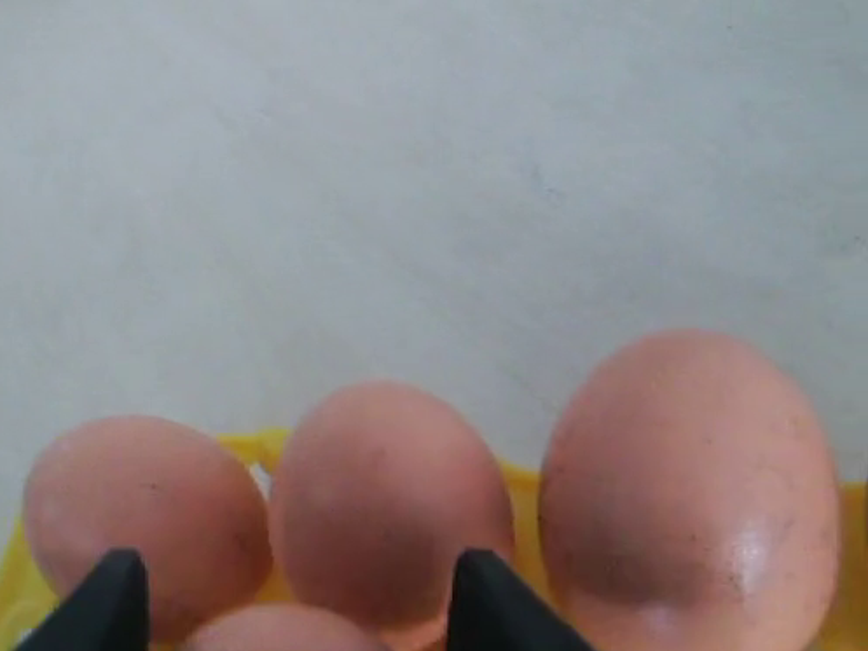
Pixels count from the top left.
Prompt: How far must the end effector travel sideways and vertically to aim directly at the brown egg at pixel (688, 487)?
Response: 52 millimetres to the right / 18 millimetres up

